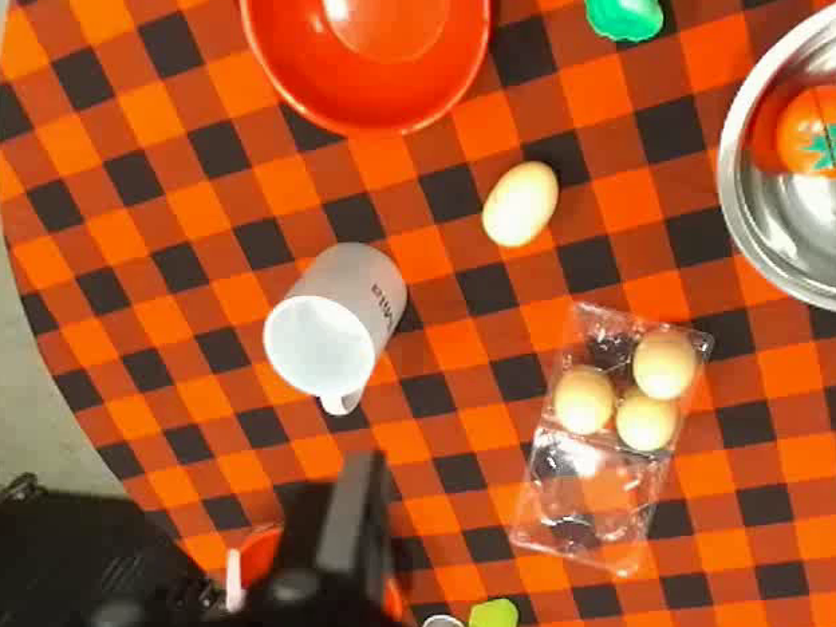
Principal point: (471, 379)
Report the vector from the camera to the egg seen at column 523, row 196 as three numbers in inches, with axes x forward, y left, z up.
(26.0, -1.4, 4.8)
